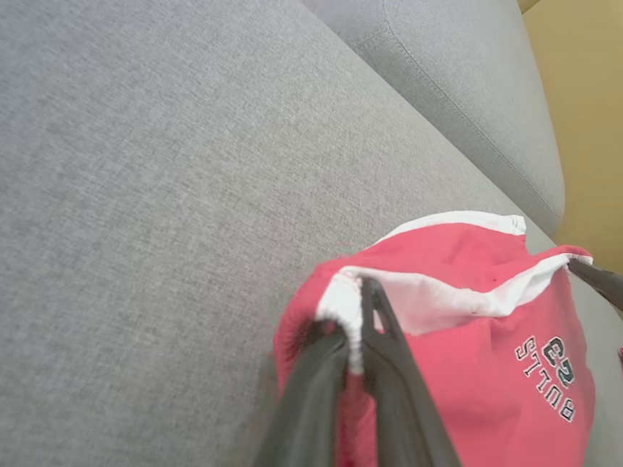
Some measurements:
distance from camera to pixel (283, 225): 17 cm.
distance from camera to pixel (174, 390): 12 cm.
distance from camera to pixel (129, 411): 11 cm.
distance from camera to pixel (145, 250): 14 cm.
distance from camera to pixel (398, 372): 7 cm.
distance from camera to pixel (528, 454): 18 cm.
